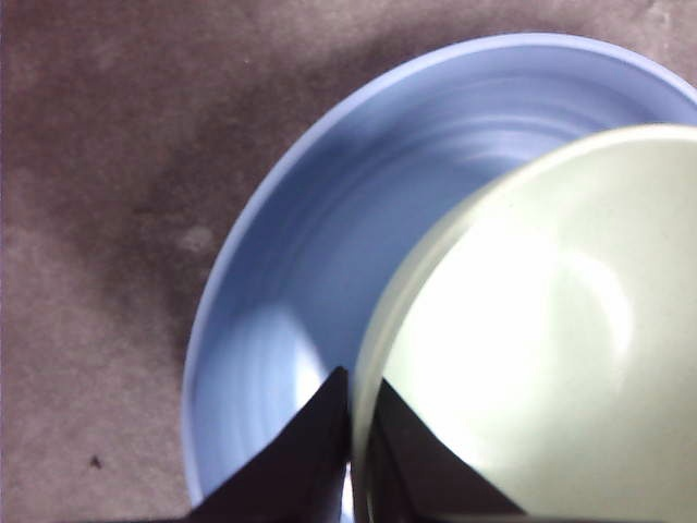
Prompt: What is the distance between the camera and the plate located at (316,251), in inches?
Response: 5.7

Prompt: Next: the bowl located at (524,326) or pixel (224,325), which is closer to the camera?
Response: pixel (224,325)

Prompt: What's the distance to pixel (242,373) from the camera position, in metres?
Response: 0.137

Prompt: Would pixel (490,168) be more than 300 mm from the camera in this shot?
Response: No

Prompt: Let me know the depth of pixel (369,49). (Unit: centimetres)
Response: 14.7

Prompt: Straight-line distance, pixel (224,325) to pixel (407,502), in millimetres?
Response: 78

